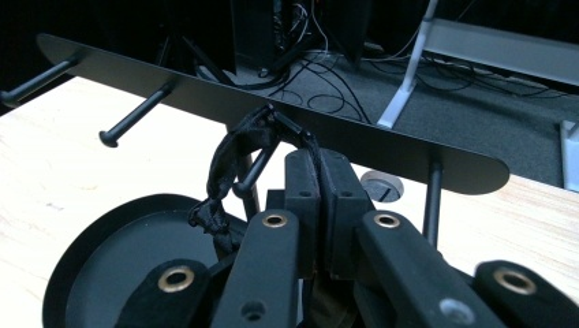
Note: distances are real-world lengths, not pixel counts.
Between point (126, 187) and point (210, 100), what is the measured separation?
259 mm

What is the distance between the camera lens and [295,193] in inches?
3.14

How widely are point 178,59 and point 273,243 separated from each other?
1.537 metres

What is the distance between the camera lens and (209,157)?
0.377 meters

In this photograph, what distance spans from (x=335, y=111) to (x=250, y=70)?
22.99 inches

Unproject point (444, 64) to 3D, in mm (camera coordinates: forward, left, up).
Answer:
(1738, -916, 582)

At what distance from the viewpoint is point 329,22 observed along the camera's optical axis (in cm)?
168.1

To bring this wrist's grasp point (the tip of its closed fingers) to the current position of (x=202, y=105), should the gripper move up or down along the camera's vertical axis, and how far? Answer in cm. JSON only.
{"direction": "up", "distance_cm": 3.6}

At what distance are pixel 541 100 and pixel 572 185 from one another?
0.630m

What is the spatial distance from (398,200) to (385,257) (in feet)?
0.940

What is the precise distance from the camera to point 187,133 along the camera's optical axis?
16.21 inches

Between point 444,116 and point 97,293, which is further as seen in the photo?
point 444,116

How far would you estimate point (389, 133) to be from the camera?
11.7 cm

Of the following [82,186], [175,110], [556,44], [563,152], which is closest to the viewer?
[82,186]

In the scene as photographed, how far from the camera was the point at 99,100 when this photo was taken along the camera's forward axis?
0.471 m

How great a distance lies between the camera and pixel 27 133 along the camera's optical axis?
0.418 m

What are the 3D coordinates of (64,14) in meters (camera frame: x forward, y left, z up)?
(0.969, 0.737, 0.491)

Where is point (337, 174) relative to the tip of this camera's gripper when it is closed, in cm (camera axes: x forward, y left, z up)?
(-2.4, -0.6, 0.3)

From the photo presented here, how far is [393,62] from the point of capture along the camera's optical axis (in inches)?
69.99

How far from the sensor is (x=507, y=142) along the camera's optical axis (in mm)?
1313

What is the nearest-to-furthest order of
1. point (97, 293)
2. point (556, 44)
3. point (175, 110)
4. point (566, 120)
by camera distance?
point (97, 293), point (175, 110), point (556, 44), point (566, 120)

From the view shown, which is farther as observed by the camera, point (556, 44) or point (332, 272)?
point (556, 44)

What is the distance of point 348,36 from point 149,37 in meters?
0.969

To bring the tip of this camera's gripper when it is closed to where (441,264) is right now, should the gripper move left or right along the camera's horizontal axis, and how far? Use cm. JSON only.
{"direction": "right", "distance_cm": 2.0}

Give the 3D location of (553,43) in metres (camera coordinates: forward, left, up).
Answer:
(1.155, -1.035, 0.472)

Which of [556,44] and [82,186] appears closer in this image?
[82,186]

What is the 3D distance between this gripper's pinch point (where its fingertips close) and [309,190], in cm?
3.2
